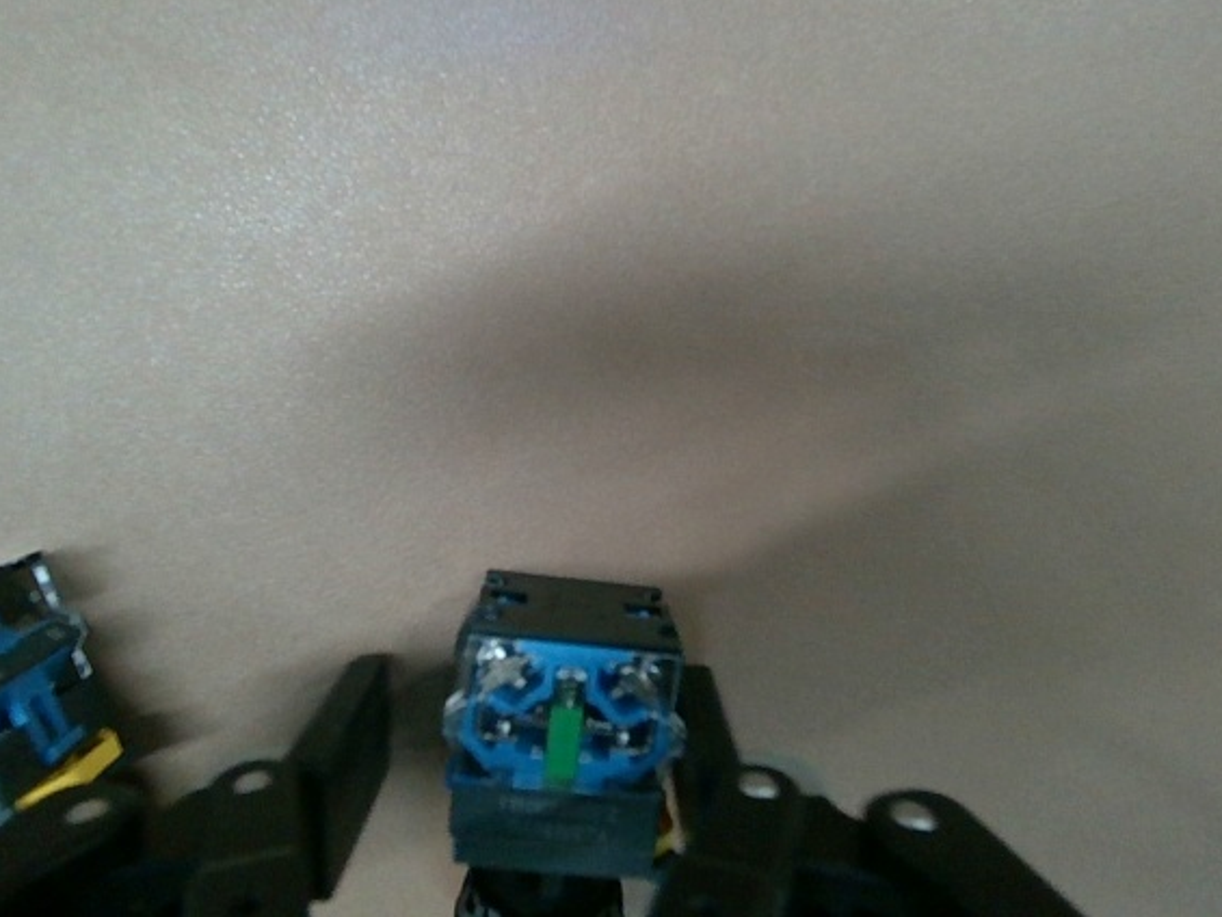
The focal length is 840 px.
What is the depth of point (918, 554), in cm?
15.4
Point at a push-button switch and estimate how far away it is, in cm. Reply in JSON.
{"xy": [556, 736], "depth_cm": 12.4}
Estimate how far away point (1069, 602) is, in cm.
15.6
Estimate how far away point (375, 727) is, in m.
0.152
